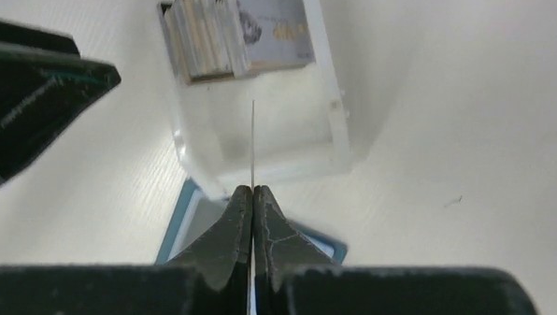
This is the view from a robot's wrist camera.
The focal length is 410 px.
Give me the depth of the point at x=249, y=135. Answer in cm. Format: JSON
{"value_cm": 35.8}
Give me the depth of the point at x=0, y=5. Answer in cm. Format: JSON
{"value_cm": 36.0}
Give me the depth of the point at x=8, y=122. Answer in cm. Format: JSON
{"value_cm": 17.3}
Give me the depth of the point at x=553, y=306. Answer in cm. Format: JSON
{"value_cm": 35.6}
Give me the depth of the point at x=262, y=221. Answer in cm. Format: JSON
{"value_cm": 10.6}
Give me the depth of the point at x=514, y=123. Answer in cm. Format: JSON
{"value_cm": 33.6}
